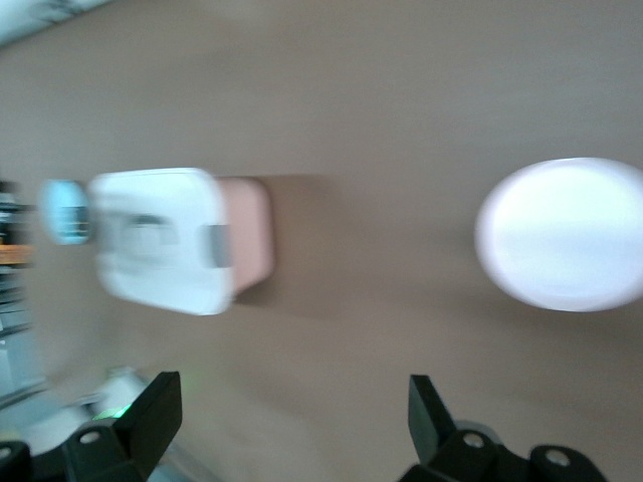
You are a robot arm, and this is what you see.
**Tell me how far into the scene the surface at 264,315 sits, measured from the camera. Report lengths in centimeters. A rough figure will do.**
77

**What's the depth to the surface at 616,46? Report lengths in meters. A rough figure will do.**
0.42

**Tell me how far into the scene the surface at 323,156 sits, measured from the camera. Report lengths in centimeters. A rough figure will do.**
64

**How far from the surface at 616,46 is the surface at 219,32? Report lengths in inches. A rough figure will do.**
24

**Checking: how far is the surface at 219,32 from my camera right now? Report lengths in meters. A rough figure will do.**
0.71

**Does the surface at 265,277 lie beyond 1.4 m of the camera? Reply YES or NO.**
NO

